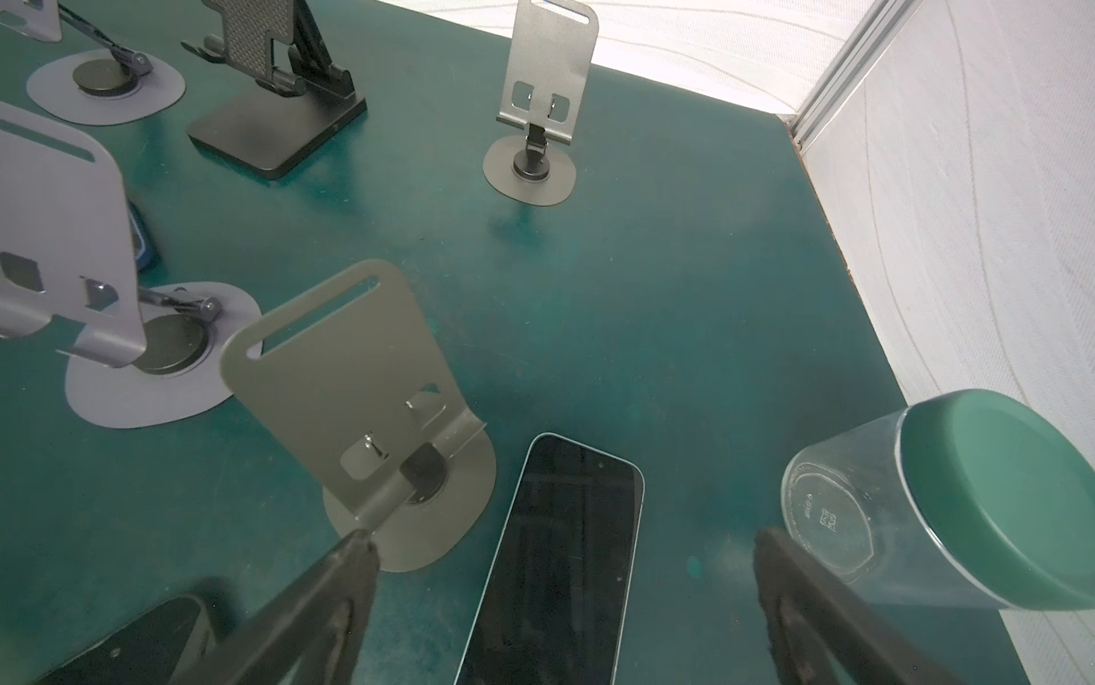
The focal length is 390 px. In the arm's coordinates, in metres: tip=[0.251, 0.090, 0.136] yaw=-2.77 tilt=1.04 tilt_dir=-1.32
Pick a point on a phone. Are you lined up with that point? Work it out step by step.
Phone: pixel (549, 617)
Going straight down, the gripper lands at: (509, 571)
Offset right in the image ≈ 0.021 m
Offset up in the image ≈ -0.018 m
Image right, in the arm's axes = (cos(yaw), sin(yaw)) = (cos(-2.77), sin(-2.77)) = (-0.932, -0.363)
Image up, in the arm's axes = (-sin(yaw), cos(yaw)) = (0.363, -0.932)
Move = offset right × image right + offset up × image up = 0.021 × (-0.932, -0.363) + (-0.018) × (0.363, -0.932) = (-0.026, 0.009) m
New position = tip + move = (0.251, 0.090) + (-0.026, 0.009) = (0.225, 0.099) m
Distance to move = √((-0.026)² + 0.009²) = 0.028 m
Lined up (within 0.02 m)? 0.028 ≥ 0.02, so no
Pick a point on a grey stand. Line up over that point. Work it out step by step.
Grey stand: pixel (355, 395)
Going straight down, the gripper lands at: (509, 571)
Offset right in the image ≈ -0.066 m
Offset up in the image ≈ 0.047 m
Image right, in the arm's axes = (cos(yaw), sin(yaw)) = (cos(-2.77), sin(-2.77)) = (-0.932, -0.363)
Image up, in the arm's axes = (-sin(yaw), cos(yaw)) = (0.363, -0.932)
Move = offset right × image right + offset up × image up = -0.066 × (-0.932, -0.363) + 0.047 × (0.363, -0.932) = (0.079, -0.020) m
New position = tip + move = (0.251, 0.090) + (0.079, -0.020) = (0.330, 0.070) m
Distance to move = √(0.079² + (-0.020)²) = 0.081 m
Already lined up (within 0.02 m)? 0.081 ≥ 0.02, so no
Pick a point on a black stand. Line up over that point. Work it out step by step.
Black stand: pixel (268, 129)
Going straight down, the gripper lands at: (509, 571)
Offset right in the image ≈ -0.205 m
Offset up in the image ≈ 0.274 m
Image right, in the arm's axes = (cos(yaw), sin(yaw)) = (cos(-2.77), sin(-2.77)) = (-0.932, -0.363)
Image up, in the arm's axes = (-sin(yaw), cos(yaw)) = (0.363, -0.932)
Move = offset right × image right + offset up × image up = -0.205 × (-0.932, -0.363) + 0.274 × (0.363, -0.932) = (0.291, -0.181) m
New position = tip + move = (0.251, 0.090) + (0.291, -0.181) = (0.542, -0.091) m
Distance to move = √(0.291² + (-0.181)²) = 0.343 m
Already lined up (within 0.02 m)? 0.343 ≥ 0.02, so no
